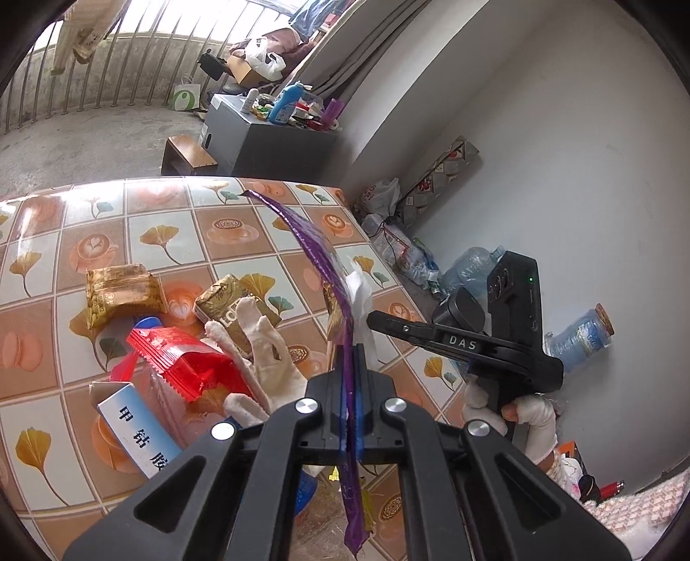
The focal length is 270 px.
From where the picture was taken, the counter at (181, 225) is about 0.279 m away.
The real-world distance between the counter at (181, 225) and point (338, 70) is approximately 1.319 m.
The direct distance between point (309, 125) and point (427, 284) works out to 1.038 m.
